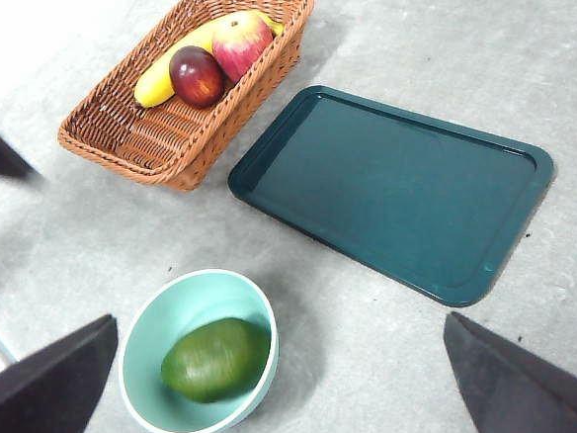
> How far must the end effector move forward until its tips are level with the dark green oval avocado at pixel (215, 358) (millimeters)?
148
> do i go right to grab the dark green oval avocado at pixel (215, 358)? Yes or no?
No.
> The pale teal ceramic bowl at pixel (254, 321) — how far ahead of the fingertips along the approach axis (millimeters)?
195
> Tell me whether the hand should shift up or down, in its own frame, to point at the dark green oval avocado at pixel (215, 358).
down
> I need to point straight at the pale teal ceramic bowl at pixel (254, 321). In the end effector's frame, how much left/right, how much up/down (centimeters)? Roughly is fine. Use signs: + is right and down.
[-2, 13]
